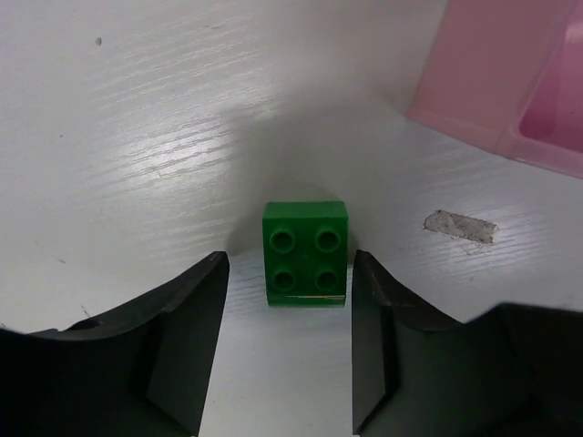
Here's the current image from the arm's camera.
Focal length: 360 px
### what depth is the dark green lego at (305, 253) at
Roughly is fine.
The dark green lego at (305, 253) sits about 138 millimetres away.

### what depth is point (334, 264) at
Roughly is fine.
Point (334, 264) sits about 138 millimetres away.

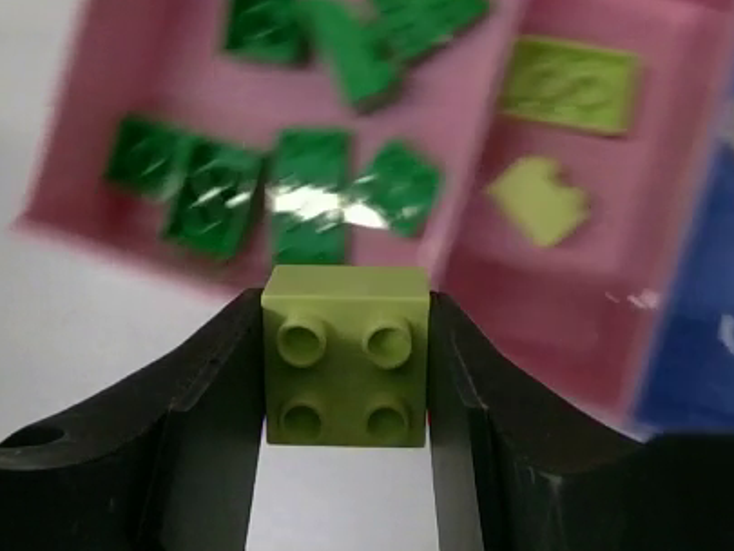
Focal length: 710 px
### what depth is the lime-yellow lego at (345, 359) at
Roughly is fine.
The lime-yellow lego at (345, 359) sits about 132 millimetres away.

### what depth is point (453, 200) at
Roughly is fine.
Point (453, 200) sits about 247 millimetres away.

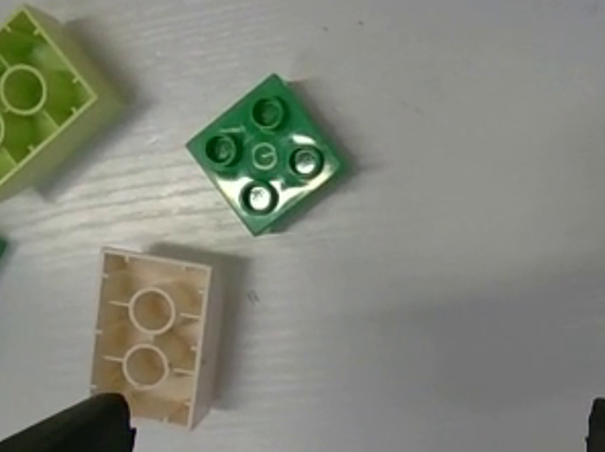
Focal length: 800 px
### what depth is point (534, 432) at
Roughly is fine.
Point (534, 432) sits about 229 millimetres away.

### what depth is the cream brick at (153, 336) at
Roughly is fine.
The cream brick at (153, 336) sits about 227 millimetres away.

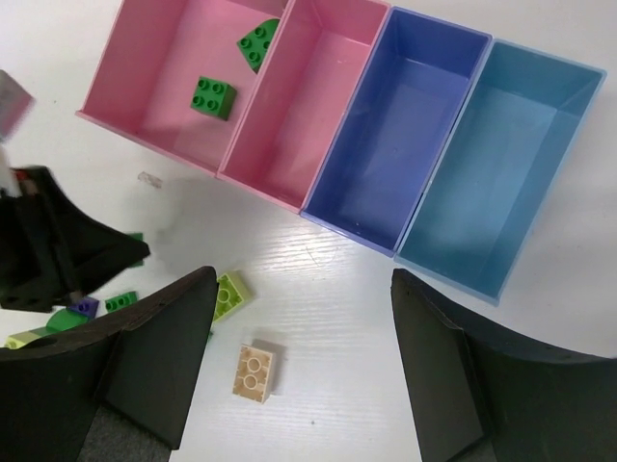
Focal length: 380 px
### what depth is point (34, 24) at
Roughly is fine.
Point (34, 24) sits about 432 millimetres away.

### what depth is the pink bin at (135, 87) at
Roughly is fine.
The pink bin at (135, 87) sits about 367 millimetres away.

